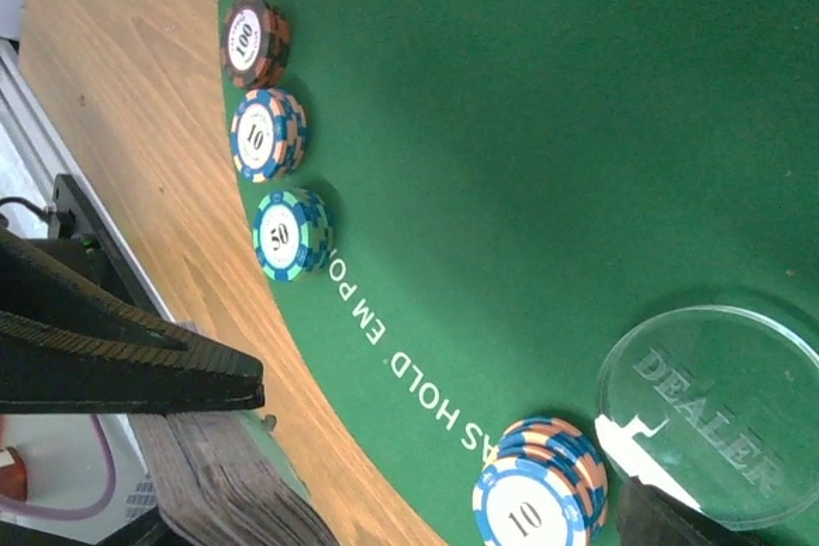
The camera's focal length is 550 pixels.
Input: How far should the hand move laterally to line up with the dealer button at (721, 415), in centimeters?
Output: It comes to 8.1cm right.
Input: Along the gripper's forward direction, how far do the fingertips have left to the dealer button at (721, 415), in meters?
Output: 0.051m more.
